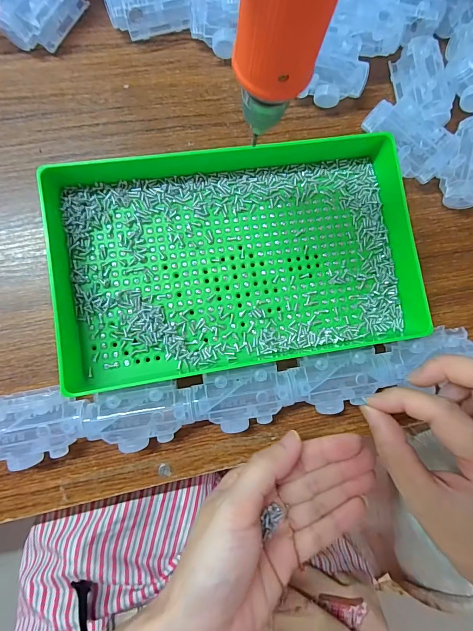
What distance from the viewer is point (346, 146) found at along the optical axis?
24.8cm

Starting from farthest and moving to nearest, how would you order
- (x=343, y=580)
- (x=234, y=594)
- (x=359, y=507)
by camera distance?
(x=343, y=580) > (x=359, y=507) > (x=234, y=594)

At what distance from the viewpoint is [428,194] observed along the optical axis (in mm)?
277

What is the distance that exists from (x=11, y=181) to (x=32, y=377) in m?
0.145

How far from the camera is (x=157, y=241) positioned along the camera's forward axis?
24.5 cm

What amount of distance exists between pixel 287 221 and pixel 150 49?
0.178m

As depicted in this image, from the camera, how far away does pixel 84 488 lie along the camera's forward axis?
24.3 cm

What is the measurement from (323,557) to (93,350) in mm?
306

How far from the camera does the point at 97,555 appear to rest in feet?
0.979

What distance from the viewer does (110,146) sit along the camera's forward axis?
259mm

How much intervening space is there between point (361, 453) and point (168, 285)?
0.572 ft

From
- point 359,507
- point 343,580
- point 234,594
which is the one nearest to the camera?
point 234,594

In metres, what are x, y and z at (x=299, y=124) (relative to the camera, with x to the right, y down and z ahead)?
(0.052, -0.158, 0.273)

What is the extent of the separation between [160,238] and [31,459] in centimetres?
16.9

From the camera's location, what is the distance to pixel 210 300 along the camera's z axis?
0.245m

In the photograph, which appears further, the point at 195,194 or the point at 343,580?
the point at 343,580

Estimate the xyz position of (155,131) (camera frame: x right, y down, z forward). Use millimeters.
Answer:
(-64, -145, 261)

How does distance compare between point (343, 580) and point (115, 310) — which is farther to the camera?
point (343, 580)

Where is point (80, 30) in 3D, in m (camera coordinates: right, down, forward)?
(-0.123, -0.224, 0.259)

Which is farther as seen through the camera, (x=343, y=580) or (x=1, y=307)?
(x=343, y=580)

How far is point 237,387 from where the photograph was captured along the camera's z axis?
0.232 metres

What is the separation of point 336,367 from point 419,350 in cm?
6.1

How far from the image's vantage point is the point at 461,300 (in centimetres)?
27.5
